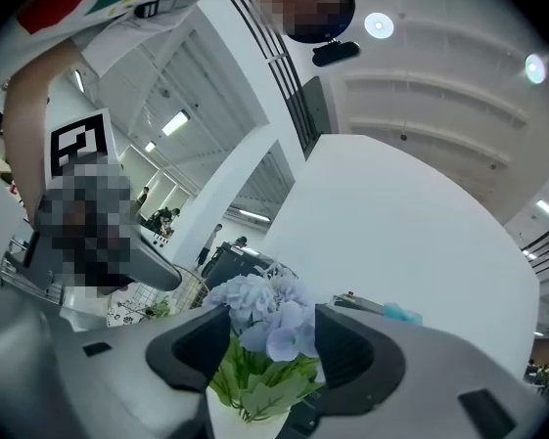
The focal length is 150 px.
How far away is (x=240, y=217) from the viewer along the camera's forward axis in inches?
231.67

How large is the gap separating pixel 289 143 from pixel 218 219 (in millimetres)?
1415

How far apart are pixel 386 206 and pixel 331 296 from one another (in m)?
1.215

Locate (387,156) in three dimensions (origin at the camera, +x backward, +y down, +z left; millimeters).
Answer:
(-1882, -972, -1701)

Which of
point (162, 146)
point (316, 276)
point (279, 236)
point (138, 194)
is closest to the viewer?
point (316, 276)

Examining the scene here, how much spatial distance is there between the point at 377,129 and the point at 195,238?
6084 millimetres

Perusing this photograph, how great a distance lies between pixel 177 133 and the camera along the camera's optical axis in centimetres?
281.1

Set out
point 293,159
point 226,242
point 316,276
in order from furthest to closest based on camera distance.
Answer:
point 293,159
point 316,276
point 226,242

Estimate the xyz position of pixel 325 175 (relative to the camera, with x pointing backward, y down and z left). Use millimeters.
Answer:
(-2132, -662, -759)

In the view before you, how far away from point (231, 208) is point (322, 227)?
4.534 meters

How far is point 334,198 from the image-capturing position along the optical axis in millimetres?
1866

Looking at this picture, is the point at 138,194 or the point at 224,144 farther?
the point at 138,194

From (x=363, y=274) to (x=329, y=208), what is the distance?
2.874ft

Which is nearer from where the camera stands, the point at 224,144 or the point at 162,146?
the point at 224,144

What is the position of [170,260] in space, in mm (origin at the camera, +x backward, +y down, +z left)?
(-993, 316, 823)

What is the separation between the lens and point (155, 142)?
3502 millimetres

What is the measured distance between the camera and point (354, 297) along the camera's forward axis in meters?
0.705

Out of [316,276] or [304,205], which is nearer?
[316,276]

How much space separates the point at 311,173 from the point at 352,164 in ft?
2.090

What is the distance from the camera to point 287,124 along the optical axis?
1.810 metres

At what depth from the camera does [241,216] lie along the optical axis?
5.747 m

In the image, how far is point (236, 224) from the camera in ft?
19.890

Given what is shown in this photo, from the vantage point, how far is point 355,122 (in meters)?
4.294
